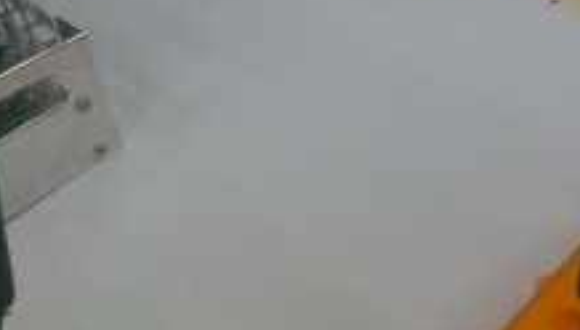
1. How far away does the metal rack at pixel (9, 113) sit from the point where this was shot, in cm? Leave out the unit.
27.3
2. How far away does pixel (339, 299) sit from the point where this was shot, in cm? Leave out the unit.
24.3
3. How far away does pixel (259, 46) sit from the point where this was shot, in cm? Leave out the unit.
38.6
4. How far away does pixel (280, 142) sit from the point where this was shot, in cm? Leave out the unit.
31.7
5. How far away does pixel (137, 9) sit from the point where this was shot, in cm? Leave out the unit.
43.5
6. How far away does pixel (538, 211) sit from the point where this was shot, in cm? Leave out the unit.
26.8
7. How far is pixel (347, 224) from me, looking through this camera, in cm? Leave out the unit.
27.2
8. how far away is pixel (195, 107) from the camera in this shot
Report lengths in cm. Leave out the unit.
34.5
